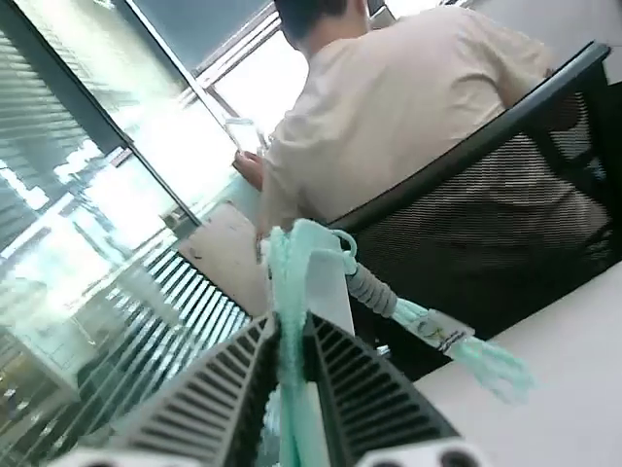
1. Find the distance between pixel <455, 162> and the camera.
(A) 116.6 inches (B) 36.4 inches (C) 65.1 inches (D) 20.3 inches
(D)
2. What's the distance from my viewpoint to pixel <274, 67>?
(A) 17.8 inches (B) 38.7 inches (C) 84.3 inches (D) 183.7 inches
(C)
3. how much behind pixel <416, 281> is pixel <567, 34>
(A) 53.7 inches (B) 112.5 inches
(A)
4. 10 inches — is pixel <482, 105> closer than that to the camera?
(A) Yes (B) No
(B)
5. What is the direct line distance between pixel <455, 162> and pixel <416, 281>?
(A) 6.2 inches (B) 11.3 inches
(A)
